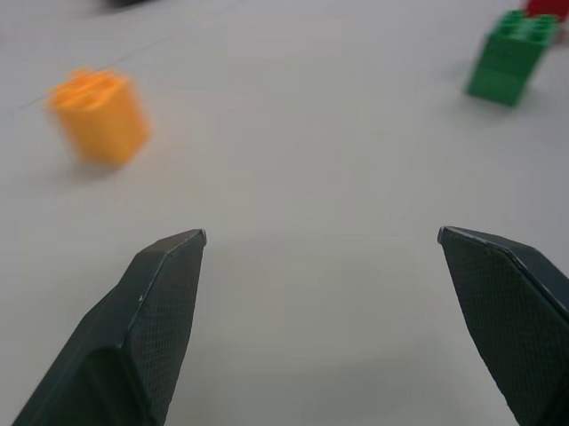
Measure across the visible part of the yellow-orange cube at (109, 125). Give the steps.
Actual span ≈ 5.6 cm
Edge pixels: (75, 71), (130, 158)
Span in pixels = √((130 - 75)² + (158 - 71)²) = 103 px
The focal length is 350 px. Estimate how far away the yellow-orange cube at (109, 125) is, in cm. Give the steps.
Depth = focal length × actual span / span in pixels = 350 × 5.6 / 103 = 19.0 cm
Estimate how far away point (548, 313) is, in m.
0.061
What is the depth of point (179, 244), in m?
0.081
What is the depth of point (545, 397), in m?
0.061
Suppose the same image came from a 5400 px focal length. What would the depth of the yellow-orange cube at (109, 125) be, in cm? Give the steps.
Depth = focal length × actual span / span in pixels = 5400 × 5.6 / 103 = 293.6 cm
